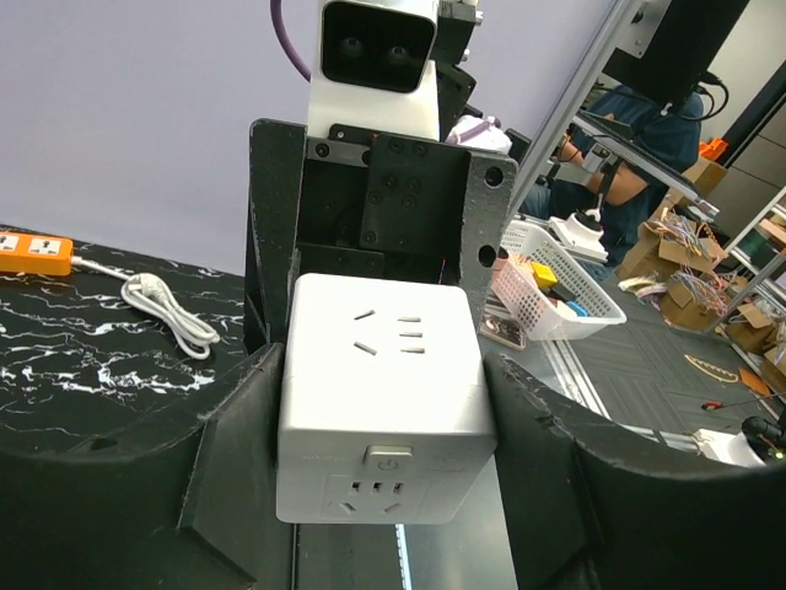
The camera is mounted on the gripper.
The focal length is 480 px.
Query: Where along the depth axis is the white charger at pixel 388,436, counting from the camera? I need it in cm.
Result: 12.3 cm
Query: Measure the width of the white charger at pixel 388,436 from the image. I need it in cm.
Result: 5.6 cm
